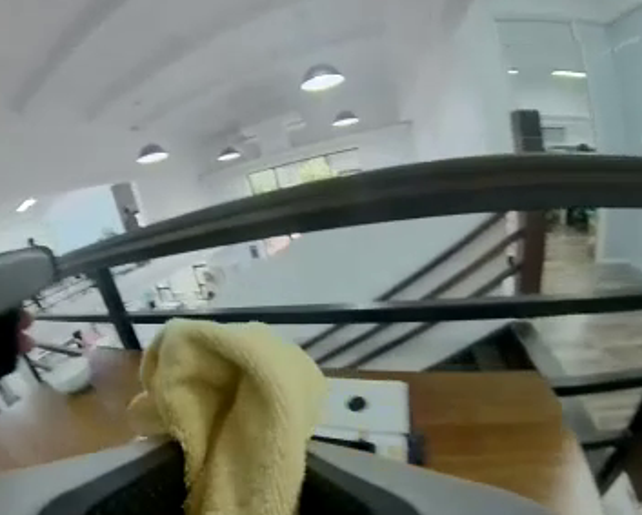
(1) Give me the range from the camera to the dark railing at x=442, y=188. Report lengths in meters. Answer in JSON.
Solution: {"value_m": 0.40}
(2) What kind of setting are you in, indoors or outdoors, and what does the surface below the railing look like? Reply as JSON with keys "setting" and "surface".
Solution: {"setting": "indoors", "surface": "brown, wood-like"}
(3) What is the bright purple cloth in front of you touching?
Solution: The cloth is yellow, not purple.
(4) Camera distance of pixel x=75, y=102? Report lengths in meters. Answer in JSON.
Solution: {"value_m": 3.12}
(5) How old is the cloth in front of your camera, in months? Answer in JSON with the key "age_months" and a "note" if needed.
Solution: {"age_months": null, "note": "I can't tell the cloth's age from a photo."}
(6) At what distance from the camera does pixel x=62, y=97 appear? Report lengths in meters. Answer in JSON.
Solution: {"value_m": 2.85}
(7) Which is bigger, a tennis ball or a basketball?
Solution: A basketball.
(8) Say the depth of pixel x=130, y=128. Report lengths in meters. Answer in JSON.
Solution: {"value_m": 4.64}
